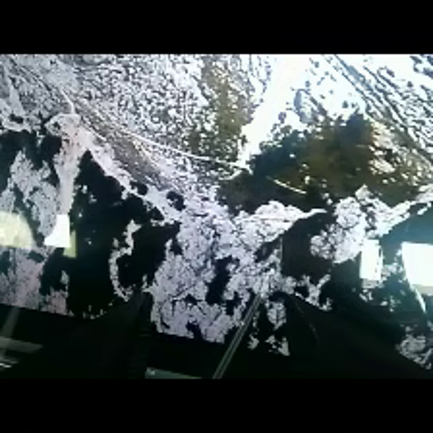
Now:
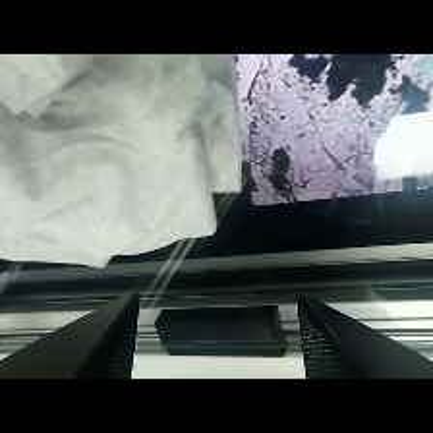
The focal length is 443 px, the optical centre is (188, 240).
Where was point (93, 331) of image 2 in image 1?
on the gripper
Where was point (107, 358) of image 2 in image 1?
on the gripper
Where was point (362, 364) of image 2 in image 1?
on the gripper
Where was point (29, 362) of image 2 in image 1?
on the gripper
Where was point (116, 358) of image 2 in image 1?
on the gripper
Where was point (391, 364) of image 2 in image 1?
on the gripper
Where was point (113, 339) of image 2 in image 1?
on the gripper
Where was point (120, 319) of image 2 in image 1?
on the gripper
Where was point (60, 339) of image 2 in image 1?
on the gripper
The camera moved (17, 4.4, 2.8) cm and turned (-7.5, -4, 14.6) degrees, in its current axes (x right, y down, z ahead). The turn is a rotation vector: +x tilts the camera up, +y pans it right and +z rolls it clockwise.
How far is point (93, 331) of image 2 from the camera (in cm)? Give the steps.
Match in image 1: it moves with the camera, so can't triangulate
Estimated depth ≈ 12.3 cm
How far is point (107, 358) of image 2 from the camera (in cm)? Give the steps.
Match in image 1: it moves with the camera, so can't triangulate
Estimated depth ≈ 12.8 cm
